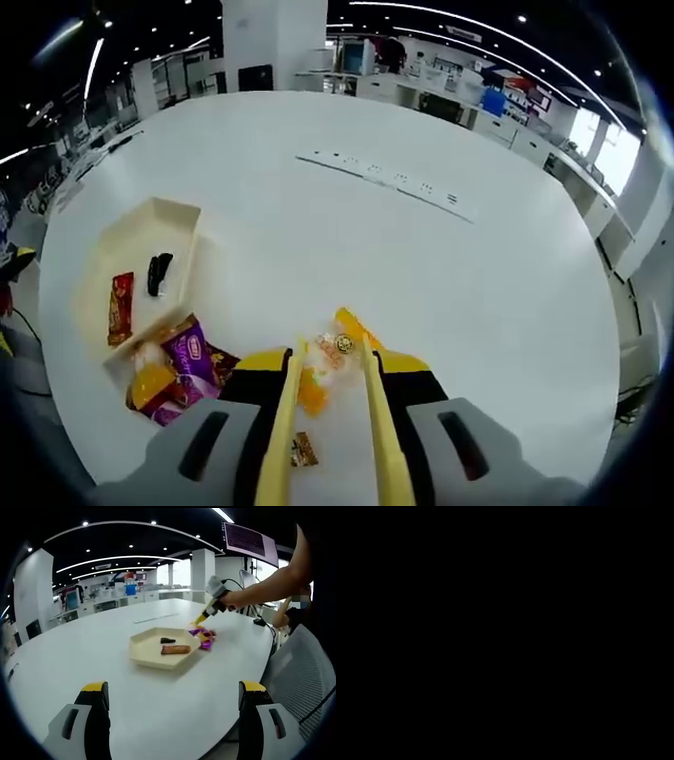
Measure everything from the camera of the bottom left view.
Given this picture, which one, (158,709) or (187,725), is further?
(158,709)

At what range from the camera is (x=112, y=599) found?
6.780 ft

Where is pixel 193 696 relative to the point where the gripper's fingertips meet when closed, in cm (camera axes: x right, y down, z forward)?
(4.5, 7.0, 6.9)

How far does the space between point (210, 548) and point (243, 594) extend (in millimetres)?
5004

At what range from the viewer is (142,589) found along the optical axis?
4.021m

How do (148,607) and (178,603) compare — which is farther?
(178,603)

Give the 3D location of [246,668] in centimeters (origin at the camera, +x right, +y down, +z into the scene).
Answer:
(20.4, 9.2, 24.7)

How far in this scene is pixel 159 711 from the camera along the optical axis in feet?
0.536

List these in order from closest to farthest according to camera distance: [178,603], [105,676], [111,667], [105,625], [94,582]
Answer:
1. [105,676]
2. [111,667]
3. [105,625]
4. [178,603]
5. [94,582]

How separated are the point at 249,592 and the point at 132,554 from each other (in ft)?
19.003

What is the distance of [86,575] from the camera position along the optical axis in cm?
438.5

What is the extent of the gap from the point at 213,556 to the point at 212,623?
476.6 cm

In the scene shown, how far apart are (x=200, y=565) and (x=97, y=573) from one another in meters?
5.882

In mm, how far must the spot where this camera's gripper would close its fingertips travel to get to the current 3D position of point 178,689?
107

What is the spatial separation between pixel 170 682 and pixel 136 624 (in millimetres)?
407

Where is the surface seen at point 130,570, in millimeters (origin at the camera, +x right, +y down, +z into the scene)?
(-2662, -4086, 5800)

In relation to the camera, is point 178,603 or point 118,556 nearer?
point 178,603

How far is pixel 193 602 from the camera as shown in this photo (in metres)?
1.112

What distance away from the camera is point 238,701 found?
0.539 ft

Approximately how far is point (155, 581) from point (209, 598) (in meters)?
3.346

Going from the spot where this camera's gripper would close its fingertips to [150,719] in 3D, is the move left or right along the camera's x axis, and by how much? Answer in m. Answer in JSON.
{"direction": "left", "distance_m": 0.034}

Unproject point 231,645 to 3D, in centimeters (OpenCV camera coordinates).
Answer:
(21.0, 3.7, 35.8)

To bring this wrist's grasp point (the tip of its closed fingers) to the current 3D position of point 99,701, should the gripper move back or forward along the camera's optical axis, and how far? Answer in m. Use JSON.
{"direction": "back", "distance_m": 0.062}

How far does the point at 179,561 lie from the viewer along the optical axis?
197.51 inches

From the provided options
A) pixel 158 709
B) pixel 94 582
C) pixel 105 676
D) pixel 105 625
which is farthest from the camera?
pixel 94 582

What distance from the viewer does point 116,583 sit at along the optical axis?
2.110 meters

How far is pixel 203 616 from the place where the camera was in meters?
0.434
